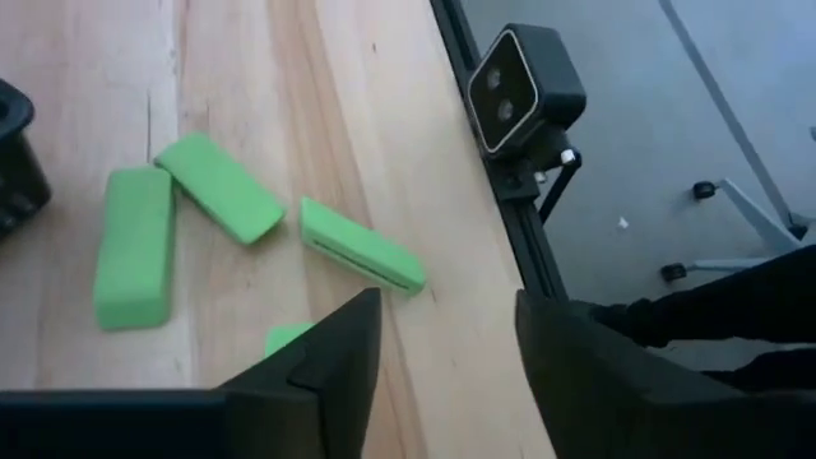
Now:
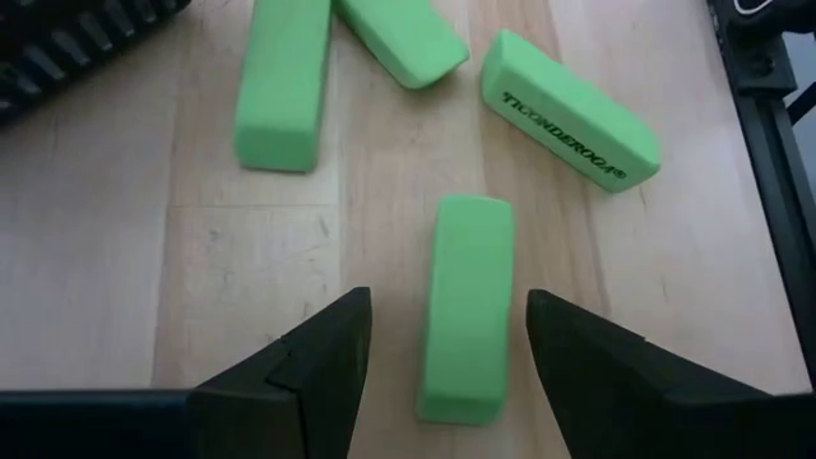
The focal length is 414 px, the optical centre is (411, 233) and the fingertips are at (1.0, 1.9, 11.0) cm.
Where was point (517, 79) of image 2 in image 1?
[316, 233]
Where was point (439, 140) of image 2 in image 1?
[271, 279]
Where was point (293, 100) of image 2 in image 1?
[141, 273]
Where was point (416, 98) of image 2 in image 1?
[250, 248]
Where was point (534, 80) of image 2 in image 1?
[327, 234]
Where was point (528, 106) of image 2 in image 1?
[331, 248]
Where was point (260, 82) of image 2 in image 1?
[113, 264]
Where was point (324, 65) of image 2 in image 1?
[169, 239]
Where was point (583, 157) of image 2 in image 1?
[379, 277]
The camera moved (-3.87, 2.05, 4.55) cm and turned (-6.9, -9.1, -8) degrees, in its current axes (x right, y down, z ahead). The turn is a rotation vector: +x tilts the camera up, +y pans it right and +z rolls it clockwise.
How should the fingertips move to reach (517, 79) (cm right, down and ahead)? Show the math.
Match in image 1: (316, 233)
Lens distortion: small
Without the rotation = (316, 233) rotated by (6.9, 9.1, 8) degrees = (387, 175)
Shift in x = 387 - 517 = -130 px
Pixels from centre = 387 - 411 = -24 px
Depth = (focal length * move right - pixels from centre * move ahead) / shift = (414 * (-3.87) - (-24) * 4.55) / (-130) = (-1602.18 - (-109.2)) / (-130) = -1492.98 / (-130) = 11.5 cm
Right of the camera = (x - centre x) * depth / focal length = (517 - 411) * 11.5 / 414 = 2.9 cm
Down from the camera = (y - centre y) * depth / focal length = (79 - 233) * 11.5 / 414 = -4.3 cm
Offset = (right, down, depth) - fingertips = (2.9, -4.3, 11.5) - (1.0, 1.9, 11.0) = (1.9, -6.2, 0.5) cm
Is that point where the fingertips would close? no
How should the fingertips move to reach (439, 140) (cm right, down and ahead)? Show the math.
Match in image 1: (271, 279)
Lens distortion: small
Without the rotation = (271, 279) rotated by (6.9, 9.1, 8) degrees = (340, 214)
Shift in x = 340 - 439 = -99 px
Pixels from centre = 340 - 411 = -71 px
Depth = (focal length * move right - pixels from centre * move ahead) / shift = (414 * (-3.87) - (-71) * 4.55) / (-99) = (-1602.18 - (-323.05)) / (-99) = -1279.13 / (-99) = 12.9 cm
Right of the camera = (x - centre x) * depth / focal length = (439 - 411) * 12.9 / 414 = 0.9 cm
Down from the camera = (y - centre y) * depth / focal length = (140 - 233) * 12.9 / 414 = -2.9 cm
Offset = (right, down, depth) - fingertips = (0.9, -2.9, 12.9) - (1.0, 1.9, 11.0) = (-0.1, -4.8, 1.9) cm
Is that point where the fingertips would close? no
